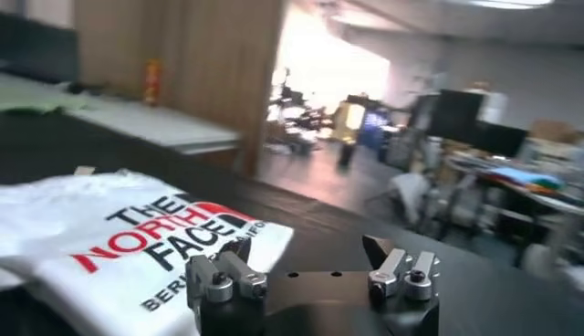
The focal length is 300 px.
Q: Which is at a greater distance from the camera, the surface at (279, 30) or the surface at (268, 211)?
A: The surface at (279, 30)
Q: What's the distance to the surface at (192, 90) from the camera position? Use cm. No need to be exact.
A: ~162 centimeters
Q: Distance of the surface at (324, 245) from the lens? Use cm. No need to be exact.
A: ~41 centimeters
Q: What's the spatial distance between the surface at (268, 211) and the surface at (192, 90)? Use cm. No need to be exact.
A: ~135 centimeters
Q: depth of the surface at (181, 84)
Use cm. No need to be exact.
A: ~164 centimeters
Q: If I'm looking through this camera, how far away is the surface at (99, 131)? Use cm. No need to be exact.
A: ~64 centimeters
